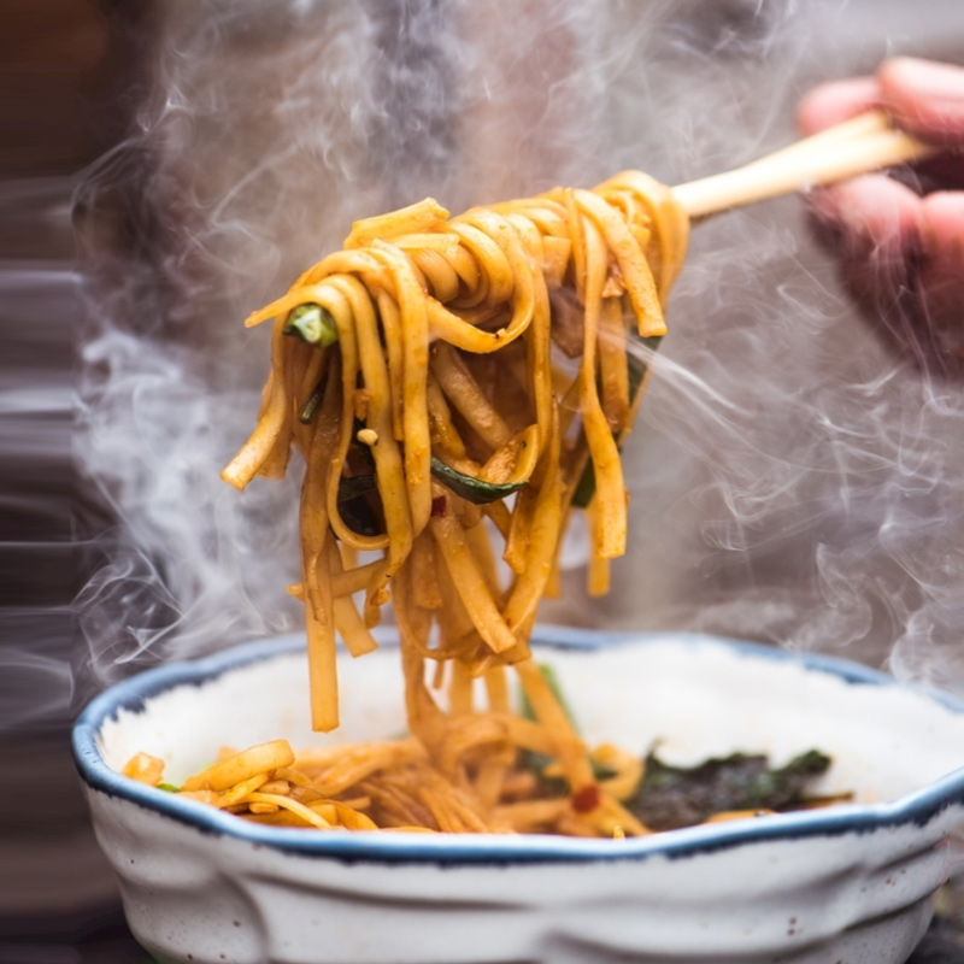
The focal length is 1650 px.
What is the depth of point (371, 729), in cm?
39.0
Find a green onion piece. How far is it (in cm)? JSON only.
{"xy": [472, 485], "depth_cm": 31.4}
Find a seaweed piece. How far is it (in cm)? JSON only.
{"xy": [721, 788], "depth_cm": 38.4}
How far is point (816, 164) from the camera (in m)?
0.34
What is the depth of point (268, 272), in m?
0.38
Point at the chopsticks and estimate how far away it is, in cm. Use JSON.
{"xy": [807, 164], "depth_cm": 34.4}
